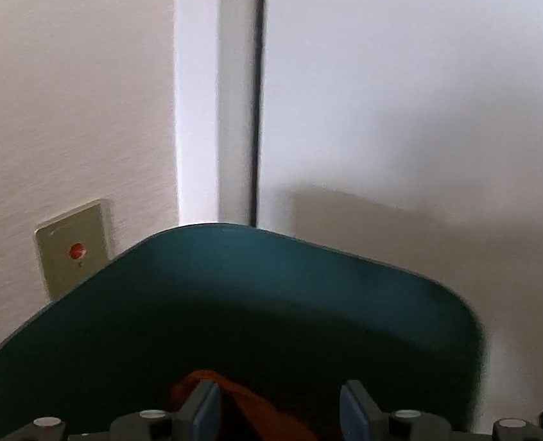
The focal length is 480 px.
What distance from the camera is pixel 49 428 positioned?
3.38 inches

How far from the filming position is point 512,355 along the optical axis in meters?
0.461

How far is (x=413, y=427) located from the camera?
3.55 inches

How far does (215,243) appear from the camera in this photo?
0.330 meters

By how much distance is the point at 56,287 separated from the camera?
19.21 inches
